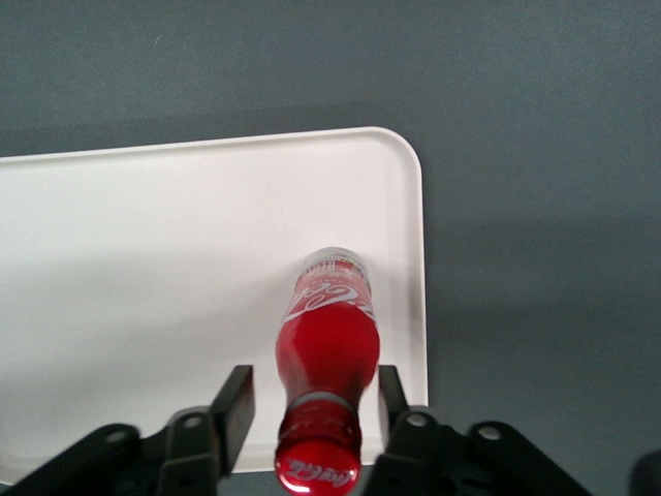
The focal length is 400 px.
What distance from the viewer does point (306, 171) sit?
0.935 ft

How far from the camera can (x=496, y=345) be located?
31.7cm

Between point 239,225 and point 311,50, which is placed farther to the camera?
point 239,225

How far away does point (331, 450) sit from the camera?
120 millimetres

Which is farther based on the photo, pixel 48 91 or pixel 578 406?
pixel 578 406

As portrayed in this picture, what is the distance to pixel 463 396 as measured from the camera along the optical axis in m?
0.327

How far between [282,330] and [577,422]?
0.962 feet

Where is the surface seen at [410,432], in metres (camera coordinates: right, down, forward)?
(0.019, 0.046, 0.100)

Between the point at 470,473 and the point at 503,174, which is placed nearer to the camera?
the point at 470,473

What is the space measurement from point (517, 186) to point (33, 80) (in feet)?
1.143

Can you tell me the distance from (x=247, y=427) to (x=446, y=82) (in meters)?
0.248

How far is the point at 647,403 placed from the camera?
330mm

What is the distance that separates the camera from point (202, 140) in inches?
11.05

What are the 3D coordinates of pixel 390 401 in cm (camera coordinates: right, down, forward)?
(1.7, 4.5, 11.8)

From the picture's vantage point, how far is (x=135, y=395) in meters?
0.323

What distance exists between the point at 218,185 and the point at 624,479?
1.389 feet

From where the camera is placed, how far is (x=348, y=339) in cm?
17.0

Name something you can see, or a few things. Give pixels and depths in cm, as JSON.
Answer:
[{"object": "pale pinkish-beige tray", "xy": [155, 257], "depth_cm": 29.8}, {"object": "coke bottle", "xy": [328, 340], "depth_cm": 16.7}]
